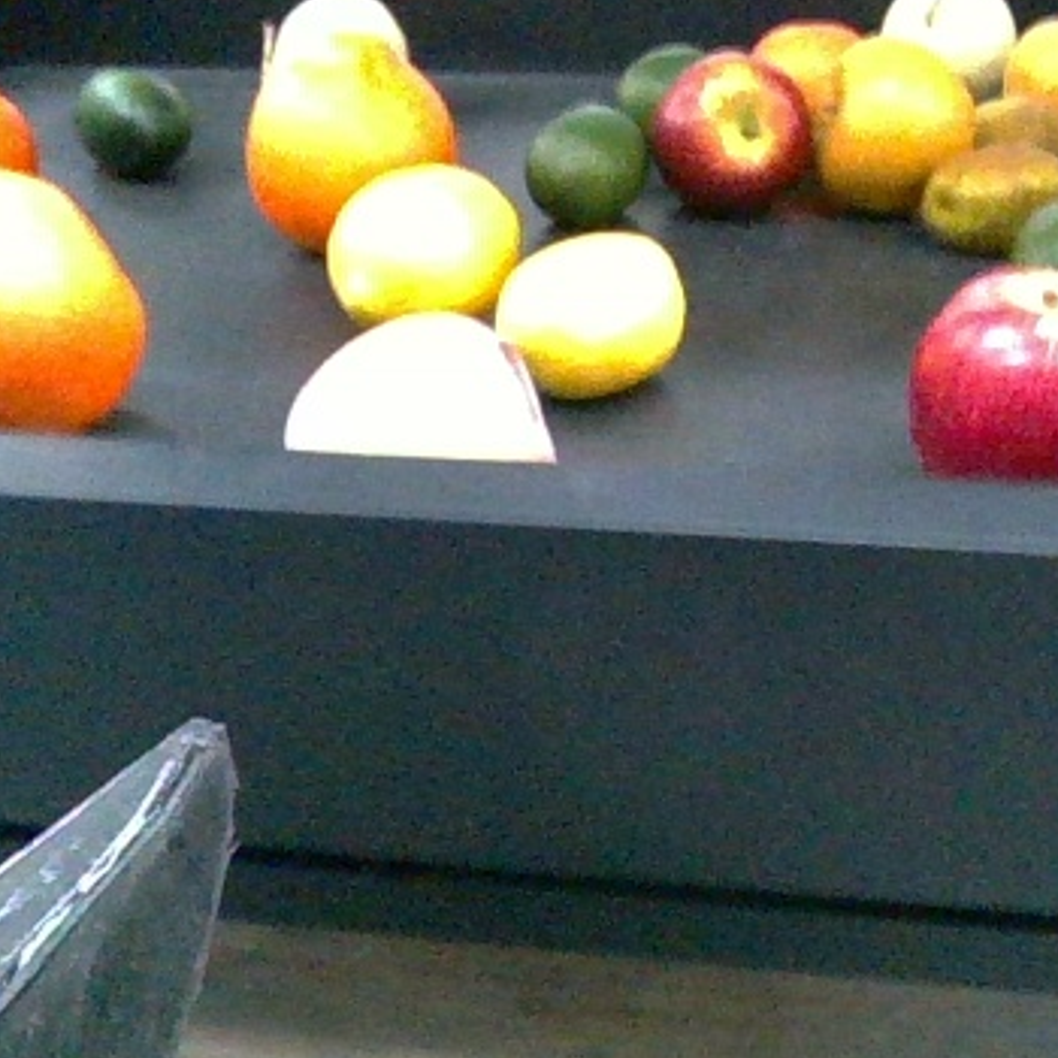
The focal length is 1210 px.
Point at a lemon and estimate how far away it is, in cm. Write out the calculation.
Pixel: (427, 237)
Edges: (327, 250), (520, 234)
Size in pixels = sqrt((520 - 327)**2 + (250 - 234)**2) = 194 px
Actual size ~ 7.9 cm
Distance = focal length * actual size / size in pixels = 1210 * 7.9 / 194 = 49.3 cm
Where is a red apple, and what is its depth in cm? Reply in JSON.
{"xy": [1053, 373], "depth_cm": 32.5}
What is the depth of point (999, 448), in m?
0.33
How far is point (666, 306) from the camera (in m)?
0.44
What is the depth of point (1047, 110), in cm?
64.3
